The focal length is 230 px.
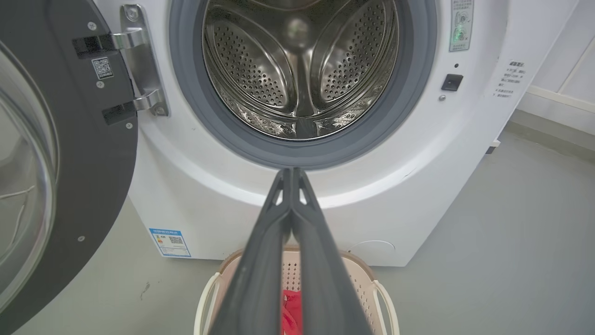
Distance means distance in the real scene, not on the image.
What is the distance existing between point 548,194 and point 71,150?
139.7cm

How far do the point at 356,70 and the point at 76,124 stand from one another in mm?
650

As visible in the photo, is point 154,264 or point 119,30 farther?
point 154,264

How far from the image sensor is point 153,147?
0.352 meters

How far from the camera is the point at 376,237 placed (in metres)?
0.488

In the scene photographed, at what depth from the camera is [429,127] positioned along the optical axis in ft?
1.134

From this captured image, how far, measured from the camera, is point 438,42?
0.277 m

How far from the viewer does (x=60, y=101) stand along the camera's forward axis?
216mm

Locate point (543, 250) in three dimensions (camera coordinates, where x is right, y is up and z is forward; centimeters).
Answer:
(75.1, -27.2, 64.3)

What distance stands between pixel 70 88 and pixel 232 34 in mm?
497

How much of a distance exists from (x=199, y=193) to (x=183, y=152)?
0.262 feet

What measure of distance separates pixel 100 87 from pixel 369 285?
50.5 centimetres

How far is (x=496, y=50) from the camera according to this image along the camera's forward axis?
0.867 ft

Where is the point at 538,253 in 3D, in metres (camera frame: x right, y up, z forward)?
(0.726, -0.278, 0.635)

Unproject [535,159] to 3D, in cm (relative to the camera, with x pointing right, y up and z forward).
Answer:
(115.5, 0.7, 104.0)

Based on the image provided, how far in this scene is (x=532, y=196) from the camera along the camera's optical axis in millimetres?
830

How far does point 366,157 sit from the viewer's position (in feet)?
1.257

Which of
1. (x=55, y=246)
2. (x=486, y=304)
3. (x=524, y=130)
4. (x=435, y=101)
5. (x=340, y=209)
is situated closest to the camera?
(x=55, y=246)

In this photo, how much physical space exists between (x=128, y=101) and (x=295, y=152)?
0.818 ft

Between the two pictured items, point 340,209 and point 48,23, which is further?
point 340,209

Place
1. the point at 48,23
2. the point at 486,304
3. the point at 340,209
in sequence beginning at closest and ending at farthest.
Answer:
the point at 48,23
the point at 340,209
the point at 486,304

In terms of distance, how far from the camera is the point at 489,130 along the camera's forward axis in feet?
1.066

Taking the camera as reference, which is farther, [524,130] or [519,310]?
[524,130]
